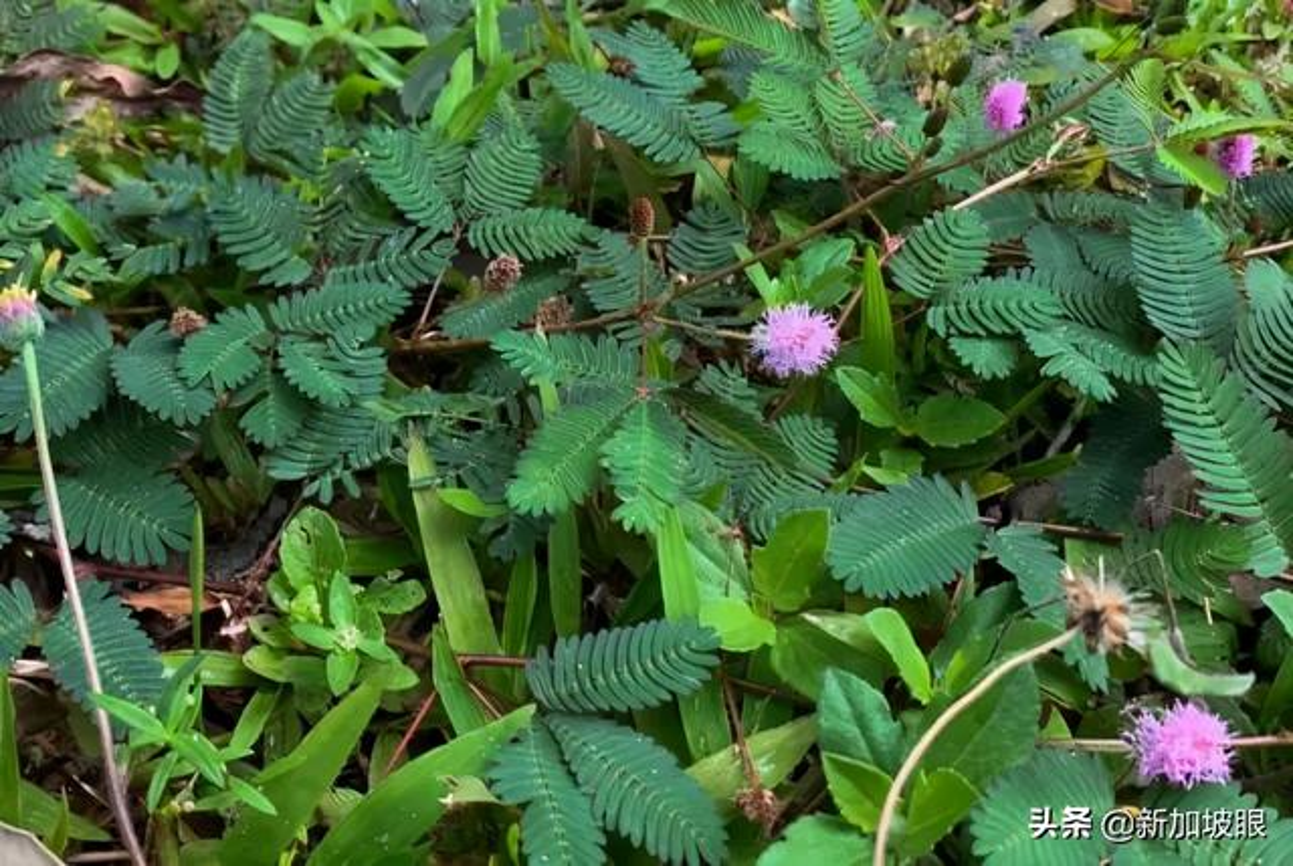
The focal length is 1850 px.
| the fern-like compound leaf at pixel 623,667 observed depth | 36.1 centimetres |
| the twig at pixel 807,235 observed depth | 42.3 centimetres |
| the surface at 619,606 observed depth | 39.6 centimetres |
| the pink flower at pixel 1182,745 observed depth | 34.8 centimetres |
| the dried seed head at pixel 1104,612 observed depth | 29.8 centimetres |
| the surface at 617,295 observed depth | 42.3 centimetres |
